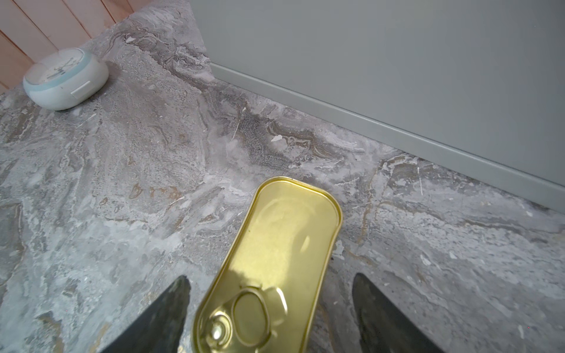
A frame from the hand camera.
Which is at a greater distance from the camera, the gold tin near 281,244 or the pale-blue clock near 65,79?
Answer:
pale-blue clock
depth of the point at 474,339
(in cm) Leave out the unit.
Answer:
11.8
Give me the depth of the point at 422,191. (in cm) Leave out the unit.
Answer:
16.5
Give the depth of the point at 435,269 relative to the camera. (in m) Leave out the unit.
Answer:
0.138
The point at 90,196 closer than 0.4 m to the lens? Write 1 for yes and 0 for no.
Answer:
1
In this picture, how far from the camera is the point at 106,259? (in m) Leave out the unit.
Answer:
0.172
